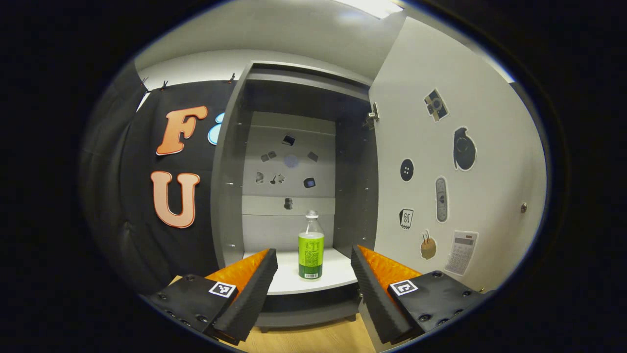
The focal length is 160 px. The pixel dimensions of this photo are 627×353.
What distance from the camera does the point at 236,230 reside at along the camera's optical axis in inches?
14.80

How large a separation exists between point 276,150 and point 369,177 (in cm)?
35.0

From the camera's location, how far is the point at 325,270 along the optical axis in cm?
38.2

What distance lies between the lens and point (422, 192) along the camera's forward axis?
23.3cm

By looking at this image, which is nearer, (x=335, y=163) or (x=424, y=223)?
(x=424, y=223)

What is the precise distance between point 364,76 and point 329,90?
1799 mm

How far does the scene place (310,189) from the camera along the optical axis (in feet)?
1.934

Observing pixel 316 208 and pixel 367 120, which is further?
pixel 316 208

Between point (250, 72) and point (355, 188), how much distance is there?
507 millimetres

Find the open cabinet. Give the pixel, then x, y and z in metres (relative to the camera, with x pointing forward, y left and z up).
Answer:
(294, 196), at (0.567, 0.068, -0.075)

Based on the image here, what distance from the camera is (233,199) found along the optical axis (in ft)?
1.189

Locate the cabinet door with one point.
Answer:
(455, 162)

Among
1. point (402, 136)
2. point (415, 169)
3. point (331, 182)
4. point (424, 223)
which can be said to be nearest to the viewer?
point (424, 223)

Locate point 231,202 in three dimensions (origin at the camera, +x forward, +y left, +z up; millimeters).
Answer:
(341, 196, -66)

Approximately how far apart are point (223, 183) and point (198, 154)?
0.526m

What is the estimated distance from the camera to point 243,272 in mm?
91

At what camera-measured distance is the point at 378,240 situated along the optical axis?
0.335m

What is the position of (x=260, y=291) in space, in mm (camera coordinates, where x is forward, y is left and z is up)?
(82, 38, -96)

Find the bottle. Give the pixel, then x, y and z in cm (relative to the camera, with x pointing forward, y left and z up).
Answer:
(311, 246), at (31.5, 0.3, -17.0)

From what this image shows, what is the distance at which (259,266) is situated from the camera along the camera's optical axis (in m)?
0.104
